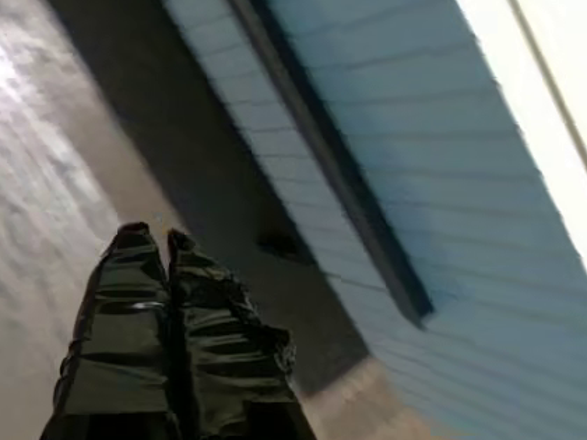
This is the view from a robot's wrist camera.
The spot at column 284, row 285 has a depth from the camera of 841 millimeters.
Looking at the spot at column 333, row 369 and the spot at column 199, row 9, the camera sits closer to the spot at column 199, row 9.
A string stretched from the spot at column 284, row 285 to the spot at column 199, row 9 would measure 313 millimeters.
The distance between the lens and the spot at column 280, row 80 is 528 millimeters.
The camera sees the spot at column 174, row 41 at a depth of 781 millimeters.
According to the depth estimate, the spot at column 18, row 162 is 739 millimeters from the camera.
